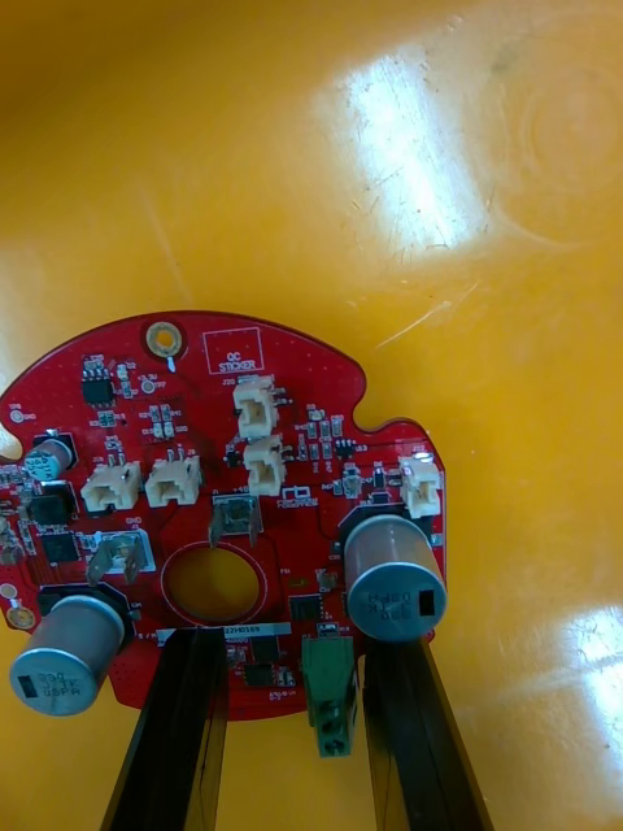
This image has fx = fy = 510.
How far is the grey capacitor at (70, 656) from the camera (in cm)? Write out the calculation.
True size ≈ 1.5 cm
Opposite edges: (33, 632), (103, 678)
Apparent size = √((103 - 33)² + (678 - 632)²) = 84 px
Depth = focal length × true size / apparent size = 510 × 1.5 / 84 = 9.1 cm
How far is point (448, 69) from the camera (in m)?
0.09
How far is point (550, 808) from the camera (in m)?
0.12
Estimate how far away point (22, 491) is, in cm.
9.4
